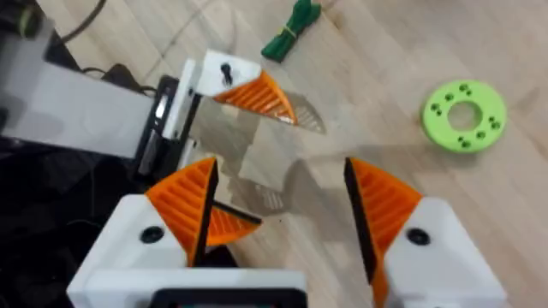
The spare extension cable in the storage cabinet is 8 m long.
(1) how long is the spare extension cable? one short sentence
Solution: The spare extension cable is 8 m long.
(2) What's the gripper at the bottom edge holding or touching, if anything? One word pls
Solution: Nothing
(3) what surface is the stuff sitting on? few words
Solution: Light wood-grain surface
(4) How far does the camera sit from the surface at column 319, row 281? Give it in millimetres.
Solution: Somewhere near 438 millimeters.
(5) Depth estimate for the surface at column 154, row 29, please. Give it in millimetres.
Solution: The depth is 489 millimeters.
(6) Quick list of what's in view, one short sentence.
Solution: There's a green ring with holes, a bundle of green cord or wire, white and orange gripper fingers, and some dark equipment with cables on the left.
